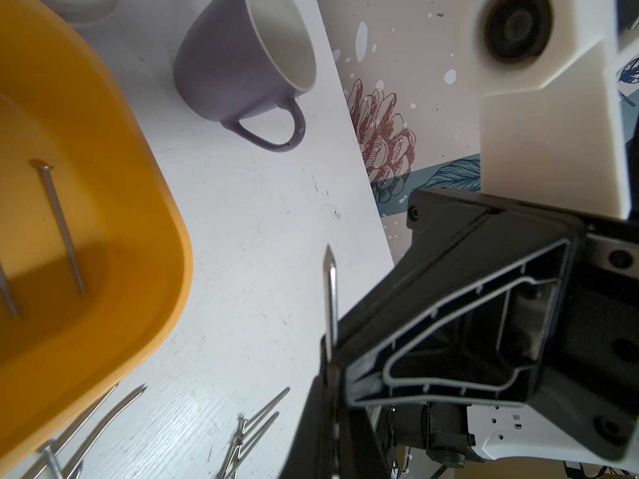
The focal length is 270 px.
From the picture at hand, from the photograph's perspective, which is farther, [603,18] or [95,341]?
[95,341]

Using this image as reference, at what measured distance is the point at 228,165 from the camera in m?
0.28

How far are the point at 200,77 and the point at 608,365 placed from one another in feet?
0.91

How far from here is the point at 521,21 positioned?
2.47 inches

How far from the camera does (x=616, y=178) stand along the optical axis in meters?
0.07

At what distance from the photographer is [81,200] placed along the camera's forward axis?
0.17 metres

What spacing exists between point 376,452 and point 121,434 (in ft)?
0.62

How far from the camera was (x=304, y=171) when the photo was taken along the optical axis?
1.272ft

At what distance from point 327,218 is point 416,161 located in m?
0.30

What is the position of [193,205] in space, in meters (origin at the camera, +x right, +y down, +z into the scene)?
(-0.106, -0.027, 0.239)

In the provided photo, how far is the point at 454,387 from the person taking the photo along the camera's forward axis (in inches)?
3.39

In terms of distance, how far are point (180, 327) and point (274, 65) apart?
0.19 metres

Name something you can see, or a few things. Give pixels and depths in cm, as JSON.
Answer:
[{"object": "white bench", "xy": [251, 208], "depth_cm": 29.3}, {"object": "shallow yellow plastic storage box", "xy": [84, 364], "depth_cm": 13.5}]

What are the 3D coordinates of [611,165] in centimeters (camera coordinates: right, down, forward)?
(8.4, -2.0, 7.0)

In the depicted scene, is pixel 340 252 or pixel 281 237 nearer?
pixel 281 237

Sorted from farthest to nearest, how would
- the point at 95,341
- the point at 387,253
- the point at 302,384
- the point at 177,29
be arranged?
1. the point at 387,253
2. the point at 302,384
3. the point at 177,29
4. the point at 95,341

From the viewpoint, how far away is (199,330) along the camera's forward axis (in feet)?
0.75

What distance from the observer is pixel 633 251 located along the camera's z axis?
70mm
